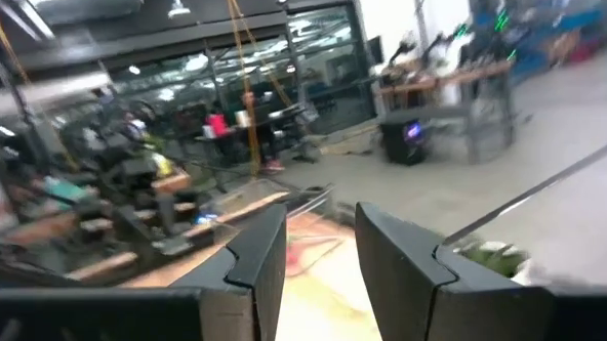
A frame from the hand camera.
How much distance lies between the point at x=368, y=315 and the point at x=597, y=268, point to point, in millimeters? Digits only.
1684
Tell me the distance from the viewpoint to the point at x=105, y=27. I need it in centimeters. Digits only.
403.9
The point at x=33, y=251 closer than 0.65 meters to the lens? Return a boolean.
false
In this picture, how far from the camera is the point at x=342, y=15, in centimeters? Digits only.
490.8
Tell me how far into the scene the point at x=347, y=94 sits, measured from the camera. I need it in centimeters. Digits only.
512.0
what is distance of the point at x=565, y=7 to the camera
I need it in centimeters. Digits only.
420.3
